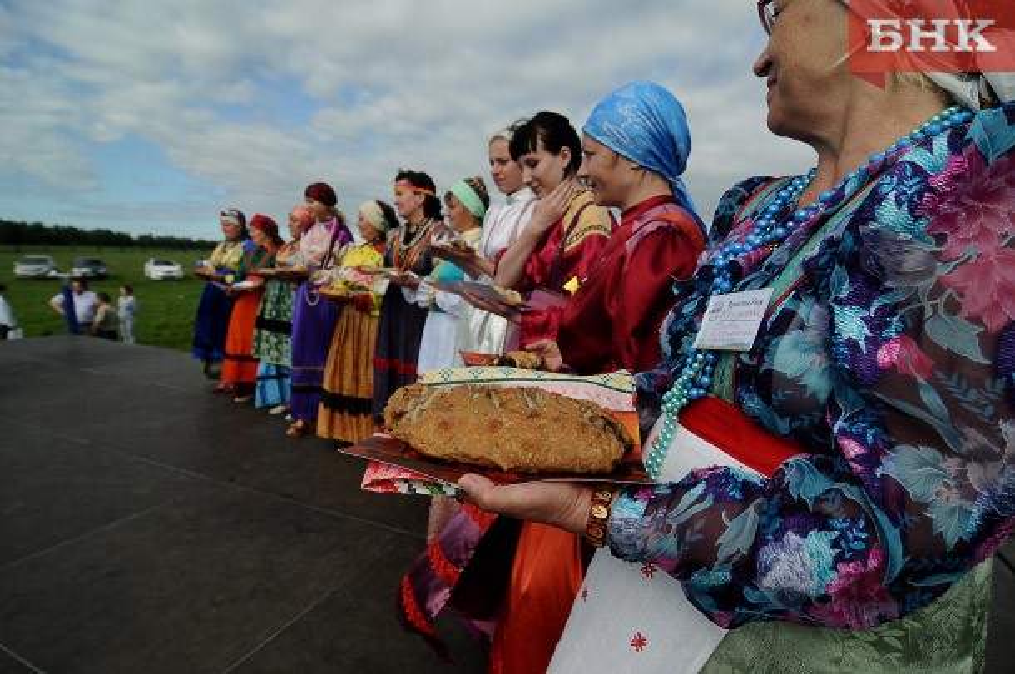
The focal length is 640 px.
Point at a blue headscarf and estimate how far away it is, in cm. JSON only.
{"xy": [646, 132], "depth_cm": 135.0}
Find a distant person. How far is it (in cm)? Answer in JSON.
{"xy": [313, 310], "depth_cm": 373.9}
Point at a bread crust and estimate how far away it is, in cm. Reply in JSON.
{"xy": [508, 428], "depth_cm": 78.1}
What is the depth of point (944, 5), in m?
0.637
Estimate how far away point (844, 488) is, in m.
0.578
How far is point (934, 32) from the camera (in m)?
0.653
